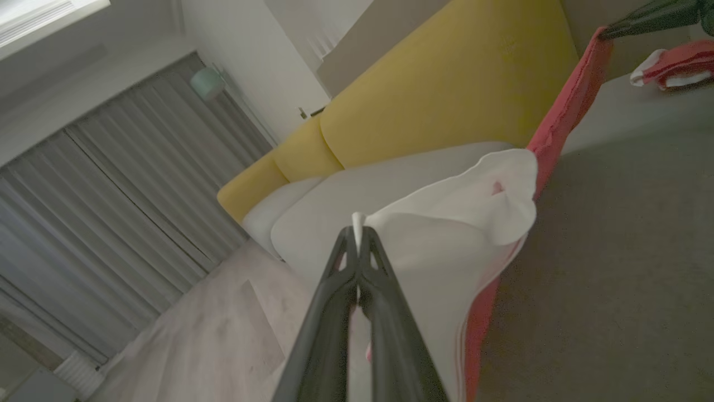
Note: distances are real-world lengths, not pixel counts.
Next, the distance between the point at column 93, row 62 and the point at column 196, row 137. About 1.08 meters apart.
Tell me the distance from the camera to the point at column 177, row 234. It's 2.99 meters away.
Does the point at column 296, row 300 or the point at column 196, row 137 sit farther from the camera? The point at column 196, row 137 is further away.
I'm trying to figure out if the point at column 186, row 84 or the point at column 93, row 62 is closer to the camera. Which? Closer: the point at column 93, row 62
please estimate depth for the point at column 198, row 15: 2.31 meters.
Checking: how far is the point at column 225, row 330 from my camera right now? Around 1.59 meters.
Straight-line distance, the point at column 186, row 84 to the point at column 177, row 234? roughly 1.68 meters
